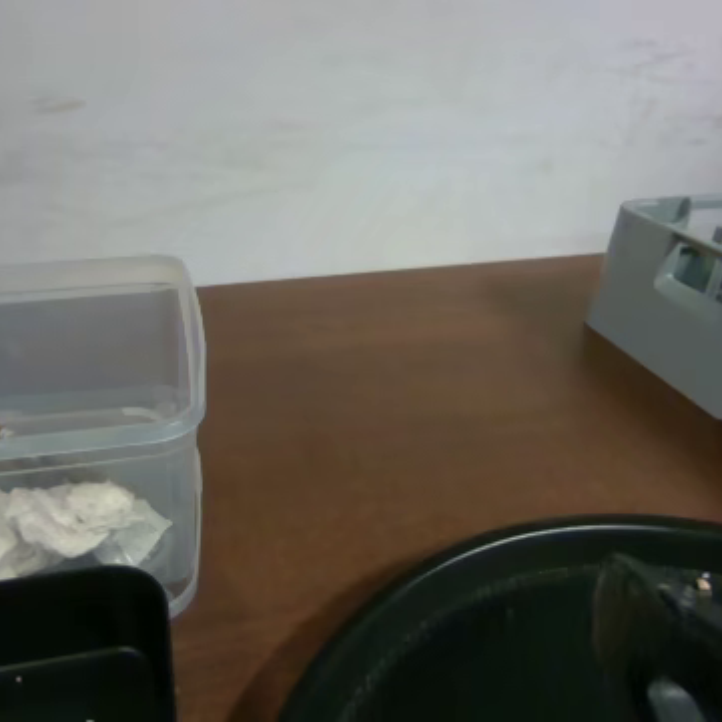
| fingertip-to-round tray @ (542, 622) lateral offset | 5 inches right |
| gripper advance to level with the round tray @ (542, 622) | 5 inches |
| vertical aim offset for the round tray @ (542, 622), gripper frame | 6 inches down |
